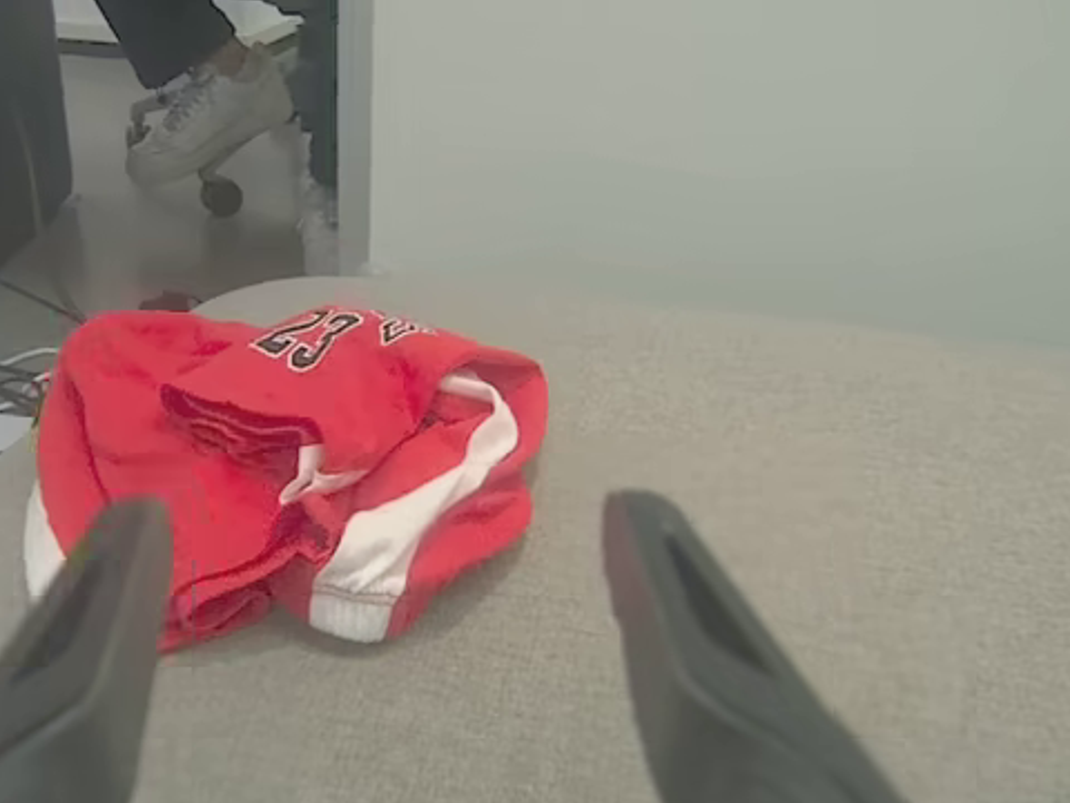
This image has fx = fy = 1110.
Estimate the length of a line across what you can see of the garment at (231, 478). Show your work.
Physical size ≈ 17.4 cm
Edge pixels: (37, 483), (527, 472)
Size in pixels = √((527 - 37)² + (483 - 472)²) = 490 px
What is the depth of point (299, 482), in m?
0.331
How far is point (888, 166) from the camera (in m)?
0.798
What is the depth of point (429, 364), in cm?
38.0
